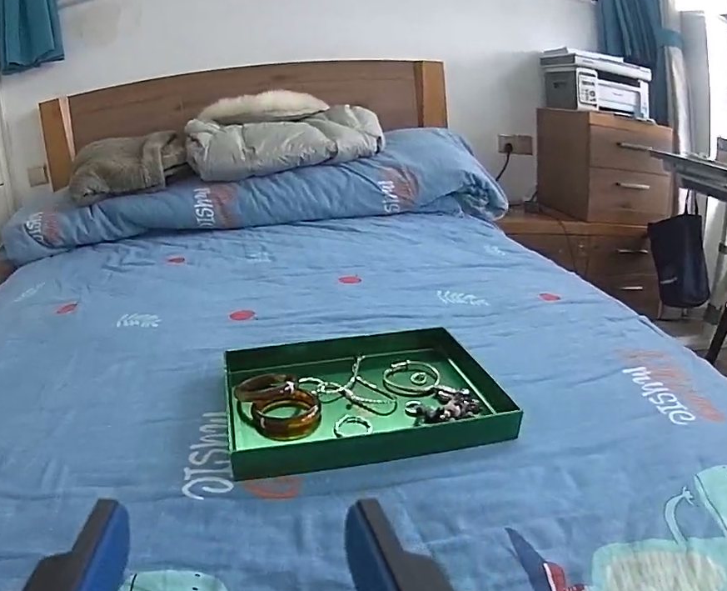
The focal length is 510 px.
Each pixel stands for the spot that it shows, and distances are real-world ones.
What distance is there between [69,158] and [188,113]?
1.621ft

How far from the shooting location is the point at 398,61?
6.109 ft

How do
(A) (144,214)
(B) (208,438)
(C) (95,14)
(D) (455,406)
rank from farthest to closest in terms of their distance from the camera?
(C) (95,14) → (A) (144,214) → (D) (455,406) → (B) (208,438)

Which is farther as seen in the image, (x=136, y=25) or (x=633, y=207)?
(x=633, y=207)

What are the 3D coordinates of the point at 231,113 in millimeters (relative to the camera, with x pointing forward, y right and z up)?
(1520, -389, 587)

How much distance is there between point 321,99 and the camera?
6.059 feet

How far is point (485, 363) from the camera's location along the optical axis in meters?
0.681

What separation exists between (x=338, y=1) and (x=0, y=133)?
145.7 centimetres

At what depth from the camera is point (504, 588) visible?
33.4 cm

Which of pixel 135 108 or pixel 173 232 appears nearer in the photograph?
pixel 173 232

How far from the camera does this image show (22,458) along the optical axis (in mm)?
450

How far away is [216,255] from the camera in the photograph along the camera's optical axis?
1180 mm

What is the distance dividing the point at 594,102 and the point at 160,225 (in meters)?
1.695

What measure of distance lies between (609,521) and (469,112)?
191.5cm

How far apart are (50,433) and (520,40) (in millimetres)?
2241

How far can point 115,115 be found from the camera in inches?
66.93

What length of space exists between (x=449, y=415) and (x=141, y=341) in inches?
19.00

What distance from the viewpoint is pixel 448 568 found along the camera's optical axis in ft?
1.161

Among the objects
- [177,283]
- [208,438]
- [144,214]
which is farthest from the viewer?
[144,214]

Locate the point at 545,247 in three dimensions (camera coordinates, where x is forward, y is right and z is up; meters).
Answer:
(1.831, 0.688, 0.194)

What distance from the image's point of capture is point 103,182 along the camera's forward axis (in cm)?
132.5

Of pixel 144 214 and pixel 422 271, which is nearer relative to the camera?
pixel 422 271

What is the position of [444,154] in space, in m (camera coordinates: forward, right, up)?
(1.627, 0.278, 0.460)
